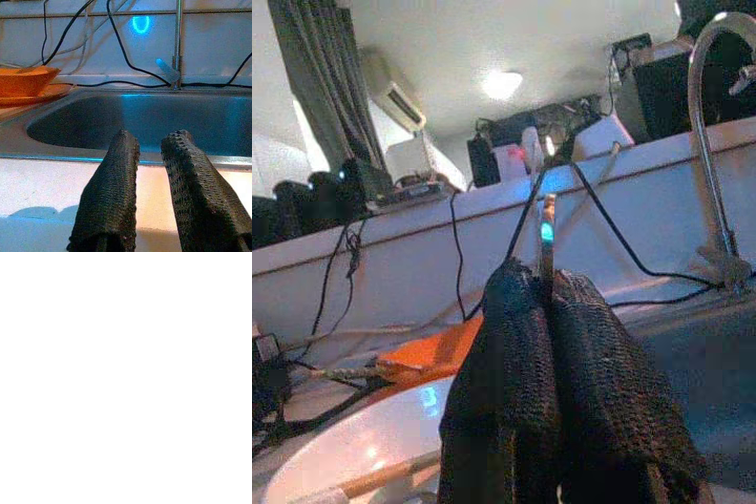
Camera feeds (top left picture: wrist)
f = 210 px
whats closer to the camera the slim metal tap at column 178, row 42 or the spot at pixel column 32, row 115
spot at pixel column 32, row 115
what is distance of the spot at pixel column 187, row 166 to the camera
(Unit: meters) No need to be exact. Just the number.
0.07
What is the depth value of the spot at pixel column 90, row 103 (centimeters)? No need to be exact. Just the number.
50
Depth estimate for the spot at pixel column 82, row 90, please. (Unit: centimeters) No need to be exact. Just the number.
55
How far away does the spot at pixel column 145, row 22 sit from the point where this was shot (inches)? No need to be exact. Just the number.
21
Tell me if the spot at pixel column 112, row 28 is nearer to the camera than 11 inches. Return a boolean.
False
